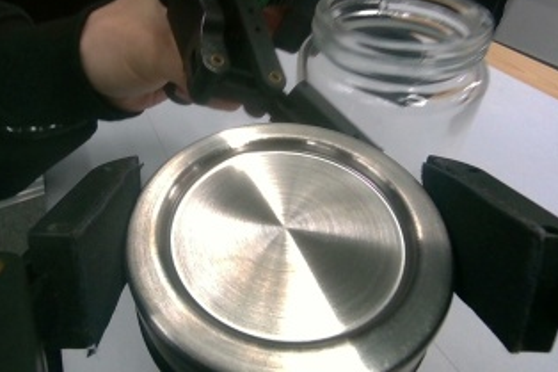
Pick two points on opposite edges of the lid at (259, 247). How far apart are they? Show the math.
True size ≈ 6.4 cm
Edge pixels: (128, 247), (450, 247)
Apparent size = 450 - 128 = 322 px
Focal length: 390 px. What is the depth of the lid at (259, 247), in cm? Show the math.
Distance = focal length · true size / apparent size = 390 · 6.4 / 322 = 7.8 cm
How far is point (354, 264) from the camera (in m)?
0.07
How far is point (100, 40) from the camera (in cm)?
20.3
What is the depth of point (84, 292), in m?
0.07
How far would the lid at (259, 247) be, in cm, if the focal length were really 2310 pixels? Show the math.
Distance = focal length · true size / apparent size = 2310 · 6.4 / 322 = 45.9 cm
